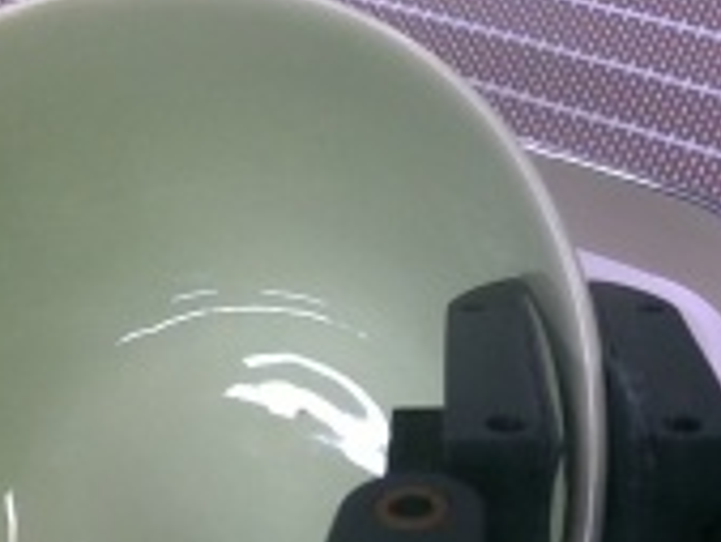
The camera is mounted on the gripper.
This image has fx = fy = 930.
What's the depth of the surface at (300, 113) in this frame? around 12.4 cm
Is the surface at (671, 14) at less than 10 cm from the camera? (Y/N) N
how far is it the surface at (206, 279) to the surface at (671, 14) around 10.5 cm
I'm checking: the surface at (266, 390) further than 30 cm from the camera? (Y/N) N
What's the range from the camera to the surface at (603, 271)? around 15.8 cm
Along the viewing direction, how far away is the surface at (676, 96)? around 17.3 cm
Taking depth into account, what's the distance between the surface at (10, 535) and the surface at (266, 390)? around 4.8 cm
In this picture, how far from the camera is the surface at (206, 279)? around 16.6 cm
